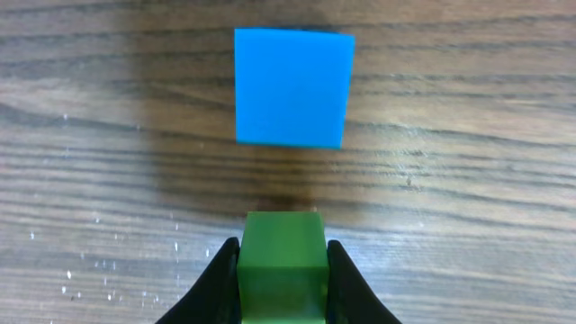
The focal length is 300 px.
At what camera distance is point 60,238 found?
0.12 m

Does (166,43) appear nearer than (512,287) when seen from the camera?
Yes

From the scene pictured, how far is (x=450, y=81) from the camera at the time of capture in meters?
0.09

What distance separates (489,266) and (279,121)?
0.11 metres

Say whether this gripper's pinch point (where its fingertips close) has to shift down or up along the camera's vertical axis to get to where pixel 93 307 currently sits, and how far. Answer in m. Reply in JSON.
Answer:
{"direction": "down", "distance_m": 0.037}

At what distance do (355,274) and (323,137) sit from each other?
1.33 inches

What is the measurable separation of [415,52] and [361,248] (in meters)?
0.07

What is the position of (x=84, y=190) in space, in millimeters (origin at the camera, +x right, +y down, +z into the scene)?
(-77, 10, 111)

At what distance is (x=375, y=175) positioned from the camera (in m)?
0.10

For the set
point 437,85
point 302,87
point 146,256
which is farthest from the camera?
point 146,256

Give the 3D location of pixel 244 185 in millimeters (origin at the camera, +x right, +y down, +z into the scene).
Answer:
(-16, 8, 108)

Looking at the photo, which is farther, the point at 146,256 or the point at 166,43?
the point at 146,256

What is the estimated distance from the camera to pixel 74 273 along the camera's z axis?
129 mm

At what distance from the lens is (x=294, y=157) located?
0.10 m

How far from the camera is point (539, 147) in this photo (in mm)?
99

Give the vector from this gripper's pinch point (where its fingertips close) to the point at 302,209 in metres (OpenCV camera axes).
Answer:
(0.006, -0.014, 0.012)

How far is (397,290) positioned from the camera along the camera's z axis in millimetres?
128

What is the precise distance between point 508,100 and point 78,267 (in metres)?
0.18

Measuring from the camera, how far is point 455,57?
87 millimetres

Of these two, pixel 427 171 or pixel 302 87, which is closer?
pixel 302 87

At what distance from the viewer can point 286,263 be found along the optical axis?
7.9cm

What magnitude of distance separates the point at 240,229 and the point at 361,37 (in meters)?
0.08

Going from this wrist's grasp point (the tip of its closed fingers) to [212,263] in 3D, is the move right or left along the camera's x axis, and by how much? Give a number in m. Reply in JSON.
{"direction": "left", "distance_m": 0.019}

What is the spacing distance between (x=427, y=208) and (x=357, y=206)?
0.086 feet

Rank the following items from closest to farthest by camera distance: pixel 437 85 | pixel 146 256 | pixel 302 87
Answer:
pixel 302 87
pixel 437 85
pixel 146 256

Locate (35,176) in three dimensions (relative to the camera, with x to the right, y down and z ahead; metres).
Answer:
(-0.094, 0.004, 0.109)

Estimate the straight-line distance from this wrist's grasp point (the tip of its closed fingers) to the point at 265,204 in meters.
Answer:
0.02
